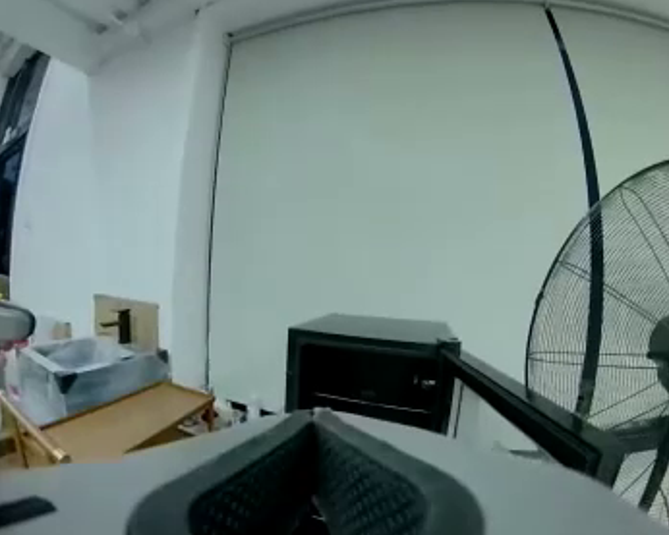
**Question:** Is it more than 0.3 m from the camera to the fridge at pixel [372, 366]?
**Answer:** Yes

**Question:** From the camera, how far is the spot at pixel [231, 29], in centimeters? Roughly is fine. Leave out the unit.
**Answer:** 142

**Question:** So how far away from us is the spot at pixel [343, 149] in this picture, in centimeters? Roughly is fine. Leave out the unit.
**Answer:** 126

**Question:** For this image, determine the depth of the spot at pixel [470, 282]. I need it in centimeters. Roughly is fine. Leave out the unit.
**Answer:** 110

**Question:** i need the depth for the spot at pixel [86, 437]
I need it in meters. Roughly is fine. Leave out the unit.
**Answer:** 0.62

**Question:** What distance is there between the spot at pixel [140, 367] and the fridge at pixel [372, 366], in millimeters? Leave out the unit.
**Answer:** 974

